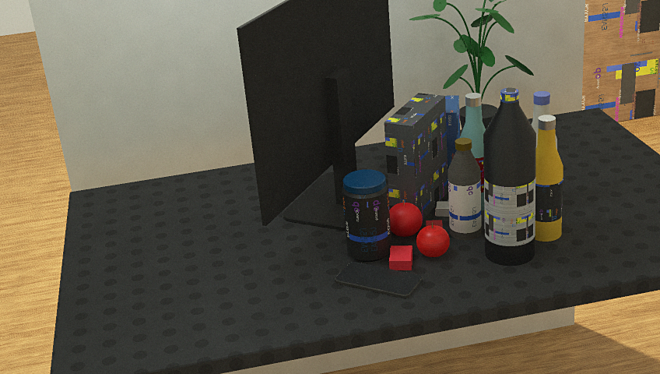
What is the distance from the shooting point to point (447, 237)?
170.0cm

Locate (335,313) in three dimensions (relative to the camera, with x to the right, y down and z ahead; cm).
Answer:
(1.0, 21.1, 158.3)

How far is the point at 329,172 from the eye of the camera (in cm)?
205.6

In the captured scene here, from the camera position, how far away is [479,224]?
5.783 feet

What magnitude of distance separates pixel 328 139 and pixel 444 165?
0.245 m

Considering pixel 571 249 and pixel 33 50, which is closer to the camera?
pixel 571 249

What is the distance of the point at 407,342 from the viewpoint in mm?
2603

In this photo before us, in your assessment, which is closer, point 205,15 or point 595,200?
point 595,200

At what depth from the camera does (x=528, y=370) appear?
2.525 metres

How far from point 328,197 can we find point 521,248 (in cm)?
45.5

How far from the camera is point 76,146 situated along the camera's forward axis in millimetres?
2182

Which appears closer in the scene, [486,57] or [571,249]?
[571,249]

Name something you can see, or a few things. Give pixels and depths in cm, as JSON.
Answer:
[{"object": "charger", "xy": [442, 209], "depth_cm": 184.8}, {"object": "bottle", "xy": [465, 192], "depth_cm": 172.1}]

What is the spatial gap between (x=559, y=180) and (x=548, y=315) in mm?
1062

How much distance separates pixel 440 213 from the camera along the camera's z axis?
185.2 centimetres

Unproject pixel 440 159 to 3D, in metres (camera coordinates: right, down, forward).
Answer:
(0.220, -0.055, 1.885)

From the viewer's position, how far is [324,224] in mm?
1850

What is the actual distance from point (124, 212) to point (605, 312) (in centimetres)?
146.5
